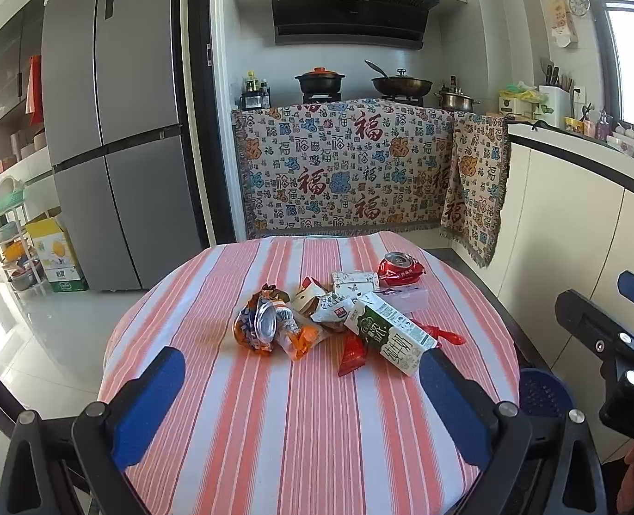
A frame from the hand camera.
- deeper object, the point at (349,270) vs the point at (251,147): The point at (251,147)
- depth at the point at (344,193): 1.196 m
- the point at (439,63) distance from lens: 1.416 m
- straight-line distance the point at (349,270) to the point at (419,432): 0.354 m
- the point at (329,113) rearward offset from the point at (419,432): 0.773 m
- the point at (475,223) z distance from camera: 1.080 m
